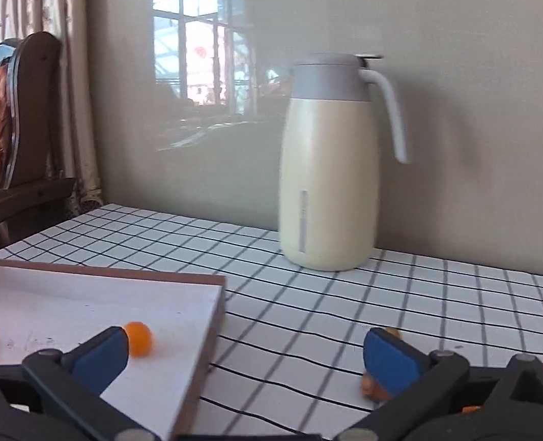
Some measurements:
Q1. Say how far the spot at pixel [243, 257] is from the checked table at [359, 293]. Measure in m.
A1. My estimate is 0.181 metres.

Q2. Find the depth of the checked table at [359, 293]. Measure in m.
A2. 0.447 metres.

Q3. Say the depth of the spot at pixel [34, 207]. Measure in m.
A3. Close to 0.696 metres.

